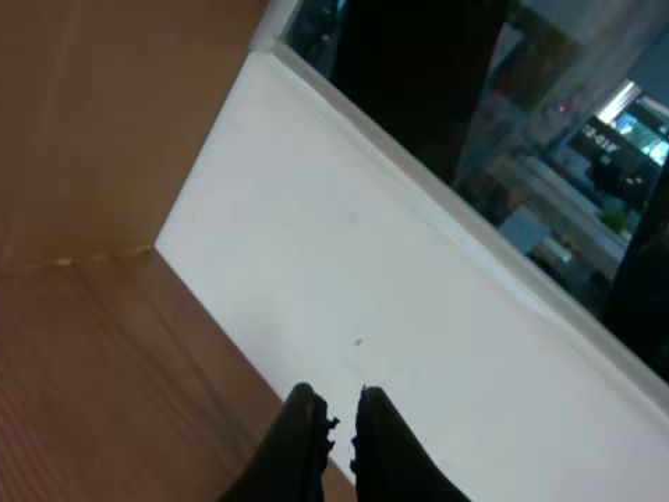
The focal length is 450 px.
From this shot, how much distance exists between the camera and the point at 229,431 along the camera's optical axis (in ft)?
1.873

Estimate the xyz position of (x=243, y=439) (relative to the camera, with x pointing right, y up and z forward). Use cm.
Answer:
(-11.6, -24.0, 57.4)

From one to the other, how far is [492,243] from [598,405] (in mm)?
194

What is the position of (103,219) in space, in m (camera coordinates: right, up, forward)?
(-0.310, 0.042, 0.610)

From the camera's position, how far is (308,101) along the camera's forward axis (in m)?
0.563

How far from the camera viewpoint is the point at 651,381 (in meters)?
0.448

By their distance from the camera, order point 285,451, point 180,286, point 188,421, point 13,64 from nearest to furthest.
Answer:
1. point 285,451
2. point 13,64
3. point 188,421
4. point 180,286

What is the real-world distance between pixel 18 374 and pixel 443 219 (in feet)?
1.596

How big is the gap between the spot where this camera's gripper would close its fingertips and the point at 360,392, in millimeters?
513

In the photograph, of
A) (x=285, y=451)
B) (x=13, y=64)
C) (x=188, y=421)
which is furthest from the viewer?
(x=188, y=421)

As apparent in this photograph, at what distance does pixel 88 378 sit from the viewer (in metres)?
0.519

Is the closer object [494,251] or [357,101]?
[494,251]

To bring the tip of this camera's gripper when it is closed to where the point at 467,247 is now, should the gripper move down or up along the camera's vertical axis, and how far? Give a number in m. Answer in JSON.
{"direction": "up", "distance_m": 0.038}

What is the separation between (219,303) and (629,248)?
0.533 meters

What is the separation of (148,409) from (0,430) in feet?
0.468

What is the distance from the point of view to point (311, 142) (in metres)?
0.566

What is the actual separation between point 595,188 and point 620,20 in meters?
0.162

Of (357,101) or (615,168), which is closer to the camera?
(615,168)

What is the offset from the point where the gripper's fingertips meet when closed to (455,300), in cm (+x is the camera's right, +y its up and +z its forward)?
(13.5, -2.1, 41.1)

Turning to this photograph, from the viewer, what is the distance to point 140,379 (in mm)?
554

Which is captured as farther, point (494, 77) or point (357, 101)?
point (357, 101)

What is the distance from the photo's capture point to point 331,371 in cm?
60.3

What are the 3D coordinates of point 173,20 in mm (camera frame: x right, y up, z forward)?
(-167, 239, 468)

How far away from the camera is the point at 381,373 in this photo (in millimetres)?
566

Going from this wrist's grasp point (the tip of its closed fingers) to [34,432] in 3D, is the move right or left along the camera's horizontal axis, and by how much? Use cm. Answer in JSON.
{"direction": "left", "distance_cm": 29.9}

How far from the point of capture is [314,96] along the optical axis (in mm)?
562

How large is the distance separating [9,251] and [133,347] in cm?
18.3
